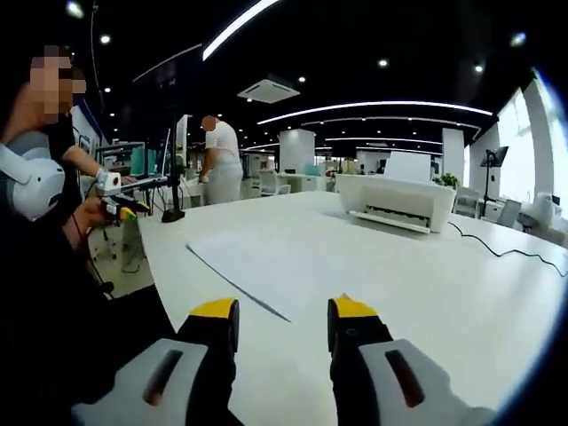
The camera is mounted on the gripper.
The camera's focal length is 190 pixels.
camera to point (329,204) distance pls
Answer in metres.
Approximately 0.860 metres.
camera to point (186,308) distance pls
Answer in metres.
Approximately 0.190 metres.
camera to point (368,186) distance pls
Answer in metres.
Approximately 0.567 metres.
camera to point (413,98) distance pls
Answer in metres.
Approximately 2.636 metres.
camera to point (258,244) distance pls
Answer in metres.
Approximately 0.400 metres.
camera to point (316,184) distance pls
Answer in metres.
Approximately 3.795 metres.
